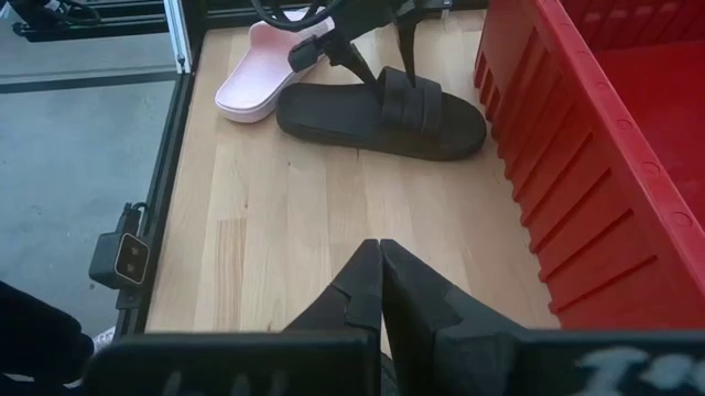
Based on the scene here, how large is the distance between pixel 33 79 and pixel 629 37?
232.8cm

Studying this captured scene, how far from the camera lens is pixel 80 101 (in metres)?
1.637

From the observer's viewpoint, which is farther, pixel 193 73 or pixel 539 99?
pixel 193 73

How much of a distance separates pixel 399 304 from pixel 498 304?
31.5 centimetres

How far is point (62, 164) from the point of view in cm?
144.8

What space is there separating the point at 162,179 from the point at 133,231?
3.59 inches

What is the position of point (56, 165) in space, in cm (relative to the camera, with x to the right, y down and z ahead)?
(-120.4, -12.9, 144.9)

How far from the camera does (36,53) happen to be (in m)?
1.851

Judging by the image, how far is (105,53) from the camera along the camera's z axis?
5.946 ft

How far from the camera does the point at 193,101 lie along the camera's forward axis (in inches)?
20.46

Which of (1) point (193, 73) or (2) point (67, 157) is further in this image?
(2) point (67, 157)

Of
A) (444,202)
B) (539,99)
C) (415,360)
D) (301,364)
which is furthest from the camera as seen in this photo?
(444,202)

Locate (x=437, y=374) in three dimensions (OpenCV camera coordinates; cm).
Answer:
(1.6, 3.2, 6.4)

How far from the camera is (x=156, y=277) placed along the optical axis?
38.6cm

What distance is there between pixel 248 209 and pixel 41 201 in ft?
4.650

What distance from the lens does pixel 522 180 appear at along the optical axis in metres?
0.388

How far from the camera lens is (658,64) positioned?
1.625 feet
